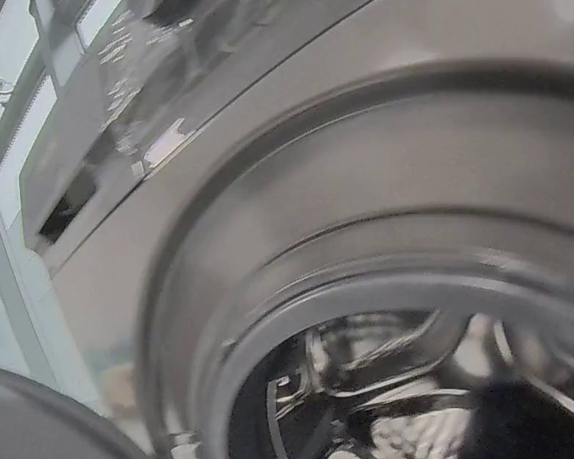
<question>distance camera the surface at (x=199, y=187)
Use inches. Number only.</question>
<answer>7.9</answer>
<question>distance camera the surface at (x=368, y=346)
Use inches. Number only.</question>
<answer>19.1</answer>
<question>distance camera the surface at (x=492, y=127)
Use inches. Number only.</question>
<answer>5.1</answer>
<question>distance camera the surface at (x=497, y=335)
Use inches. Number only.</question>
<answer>15.1</answer>
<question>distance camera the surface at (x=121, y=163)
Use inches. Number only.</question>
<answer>9.0</answer>
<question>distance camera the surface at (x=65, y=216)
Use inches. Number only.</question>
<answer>11.3</answer>
